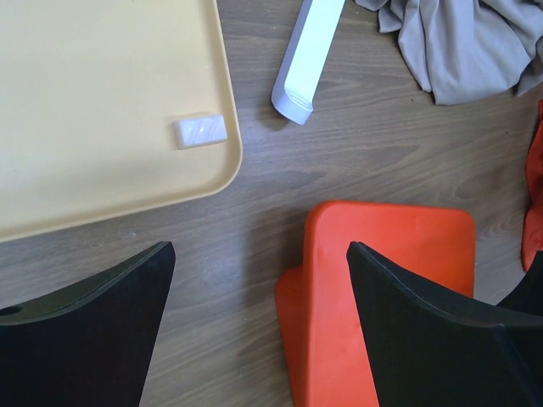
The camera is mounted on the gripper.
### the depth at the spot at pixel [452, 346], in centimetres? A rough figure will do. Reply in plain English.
The camera sees the spot at pixel [452, 346] at a depth of 6 cm.

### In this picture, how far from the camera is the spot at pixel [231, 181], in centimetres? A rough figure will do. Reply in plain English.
From the lens, the spot at pixel [231, 181] is about 27 cm away.

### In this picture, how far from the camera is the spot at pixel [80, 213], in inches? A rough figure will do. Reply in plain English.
The spot at pixel [80, 213] has a depth from the camera of 8 in.

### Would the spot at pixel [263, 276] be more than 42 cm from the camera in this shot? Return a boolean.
False

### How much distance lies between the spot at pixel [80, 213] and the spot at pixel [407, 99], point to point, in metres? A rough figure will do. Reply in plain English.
The distance separating the spot at pixel [80, 213] and the spot at pixel [407, 99] is roughly 0.33 m.

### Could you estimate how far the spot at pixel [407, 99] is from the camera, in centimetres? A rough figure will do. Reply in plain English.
Measured from the camera, the spot at pixel [407, 99] is 36 cm away.

